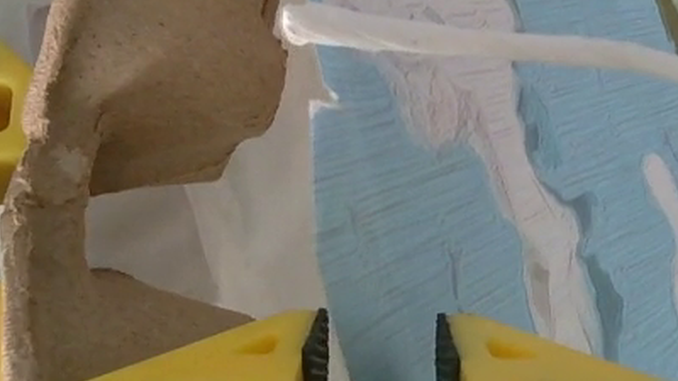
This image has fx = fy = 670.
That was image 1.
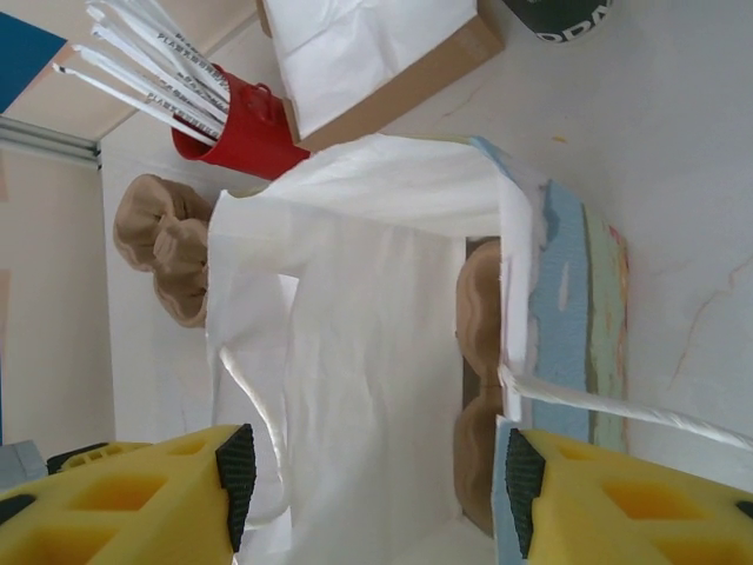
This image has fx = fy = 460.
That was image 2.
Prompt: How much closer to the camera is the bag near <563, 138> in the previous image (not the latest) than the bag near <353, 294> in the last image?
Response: 12.3 cm.

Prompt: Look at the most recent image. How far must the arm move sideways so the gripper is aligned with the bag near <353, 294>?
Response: Left: 1.5 cm.

